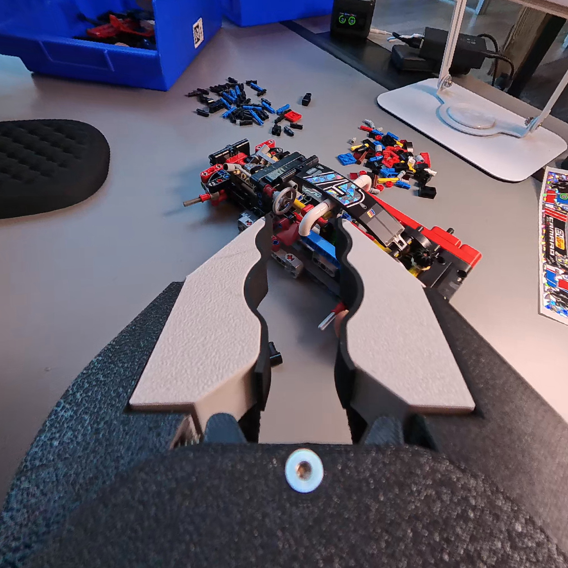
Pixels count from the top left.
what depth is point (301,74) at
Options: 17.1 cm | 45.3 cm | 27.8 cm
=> 45.3 cm
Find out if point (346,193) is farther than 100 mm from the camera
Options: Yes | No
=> Yes
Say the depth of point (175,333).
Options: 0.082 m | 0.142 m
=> 0.082 m
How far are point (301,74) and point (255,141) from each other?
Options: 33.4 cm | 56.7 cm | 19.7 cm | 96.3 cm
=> 19.7 cm
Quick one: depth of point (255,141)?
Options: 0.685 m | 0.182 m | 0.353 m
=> 0.353 m
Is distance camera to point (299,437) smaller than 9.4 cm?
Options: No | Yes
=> No
